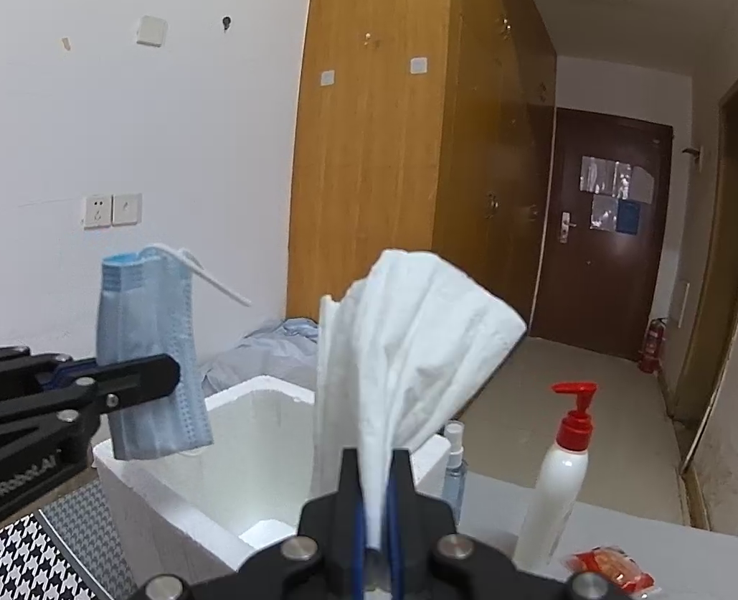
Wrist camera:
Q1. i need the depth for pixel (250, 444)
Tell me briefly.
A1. The scene depth at pixel (250, 444) is 0.3 metres.

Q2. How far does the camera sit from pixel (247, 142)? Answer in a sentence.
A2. Relative to the camera, pixel (247, 142) sits at a depth of 1.4 metres.

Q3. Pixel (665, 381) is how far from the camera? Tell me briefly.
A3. The z-distance from the camera to pixel (665, 381) is 2.6 metres.

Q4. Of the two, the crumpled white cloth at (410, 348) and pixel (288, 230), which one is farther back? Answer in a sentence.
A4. Given the crumpled white cloth at (410, 348) and pixel (288, 230), the farther one from the lens is pixel (288, 230).

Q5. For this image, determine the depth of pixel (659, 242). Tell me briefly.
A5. Along the camera's viewing axis, pixel (659, 242) is 3.0 metres out.

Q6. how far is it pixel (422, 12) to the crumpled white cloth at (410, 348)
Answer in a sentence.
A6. Taking depth into account, pixel (422, 12) and the crumpled white cloth at (410, 348) are 1.5 metres apart.

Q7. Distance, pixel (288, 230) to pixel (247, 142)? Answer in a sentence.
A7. The direct distance between pixel (288, 230) and pixel (247, 142) works out to 0.4 metres.

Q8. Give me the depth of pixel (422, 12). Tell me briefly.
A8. The camera is separated from pixel (422, 12) by 1.3 metres.

